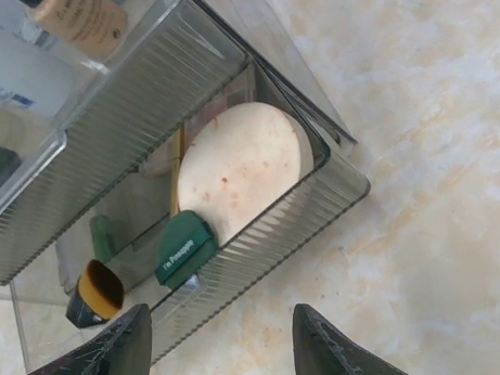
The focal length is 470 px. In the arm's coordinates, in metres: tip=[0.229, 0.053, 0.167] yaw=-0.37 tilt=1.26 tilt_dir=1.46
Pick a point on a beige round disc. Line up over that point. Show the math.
Beige round disc: pixel (248, 159)
Going straight down, the gripper lands at: (397, 347)
Error right in the picture ≈ -0.047 m
Error up in the picture ≈ 0.103 m
Picture right, in the arm's axes = (cos(yaw), sin(yaw)) = (cos(-0.37), sin(-0.37)) = (0.932, -0.362)
Picture up, in the arm's axes = (-sin(yaw), cos(yaw)) = (0.362, 0.932)
Move = error right * picture right + error up * picture up = -0.047 * (0.932, -0.362) + 0.103 * (0.362, 0.932) = (-0.007, 0.113) m
New position = tip + move = (0.229, 0.053) + (-0.007, 0.113) = (0.222, 0.166) m
Length of the move = sqrt((-0.007)^2 + 0.113^2) = 0.113 m
Lined up to begin with (within 0.02 m)? 0.113 >= 0.02, so no
